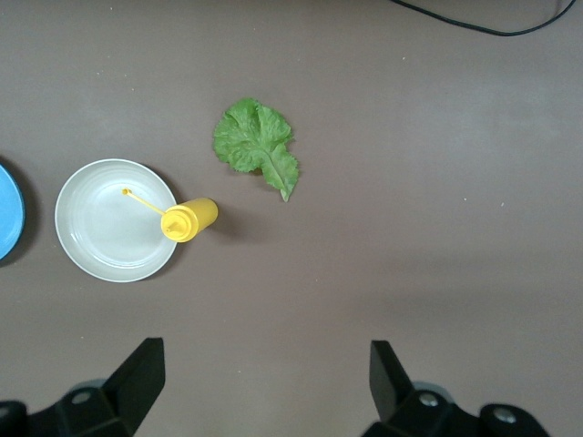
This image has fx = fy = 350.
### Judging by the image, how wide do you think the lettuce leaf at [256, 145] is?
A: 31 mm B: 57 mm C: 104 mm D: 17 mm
C: 104 mm

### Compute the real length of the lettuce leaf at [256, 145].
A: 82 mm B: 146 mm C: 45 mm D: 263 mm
B: 146 mm

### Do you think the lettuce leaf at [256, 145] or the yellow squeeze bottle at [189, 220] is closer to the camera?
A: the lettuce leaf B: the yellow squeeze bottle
B: the yellow squeeze bottle

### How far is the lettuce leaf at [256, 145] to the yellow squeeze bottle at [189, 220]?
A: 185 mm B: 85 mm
A: 185 mm

